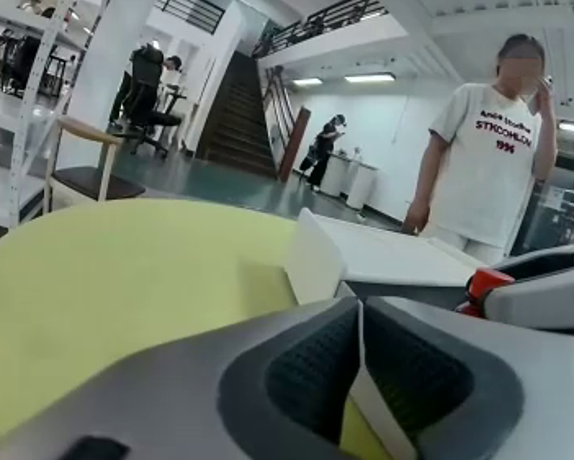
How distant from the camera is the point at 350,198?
376.5 cm

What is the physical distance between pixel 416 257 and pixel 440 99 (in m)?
3.760

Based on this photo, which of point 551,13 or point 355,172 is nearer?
point 551,13

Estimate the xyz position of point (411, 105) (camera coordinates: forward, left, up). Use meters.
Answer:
(3.197, -1.889, 1.940)

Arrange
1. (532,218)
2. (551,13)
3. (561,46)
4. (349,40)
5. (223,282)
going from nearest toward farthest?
1. (223,282)
2. (551,13)
3. (561,46)
4. (349,40)
5. (532,218)

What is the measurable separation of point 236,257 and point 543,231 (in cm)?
558.8

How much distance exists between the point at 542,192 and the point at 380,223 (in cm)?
360.2

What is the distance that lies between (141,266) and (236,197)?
2068 millimetres

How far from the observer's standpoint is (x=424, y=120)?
9.904 ft

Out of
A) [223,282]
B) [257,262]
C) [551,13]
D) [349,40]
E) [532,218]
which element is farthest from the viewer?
[532,218]

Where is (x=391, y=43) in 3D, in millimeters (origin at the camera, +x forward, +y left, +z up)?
(2289, -1176, 2284)

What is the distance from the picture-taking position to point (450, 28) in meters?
1.569

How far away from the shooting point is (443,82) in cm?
270.2

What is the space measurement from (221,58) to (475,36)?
3283mm

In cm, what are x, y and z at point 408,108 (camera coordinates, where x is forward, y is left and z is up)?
(324.7, -185.0, 189.9)

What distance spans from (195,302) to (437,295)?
0.767 ft

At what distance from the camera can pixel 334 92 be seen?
452.6 centimetres

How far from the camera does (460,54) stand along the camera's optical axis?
206.4 cm

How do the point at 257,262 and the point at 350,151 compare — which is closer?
the point at 257,262

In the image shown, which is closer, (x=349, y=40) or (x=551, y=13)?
(x=551, y=13)

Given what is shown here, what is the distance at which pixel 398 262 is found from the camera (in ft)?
0.737

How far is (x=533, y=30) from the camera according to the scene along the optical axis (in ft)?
3.447

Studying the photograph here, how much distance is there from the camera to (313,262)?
239 millimetres
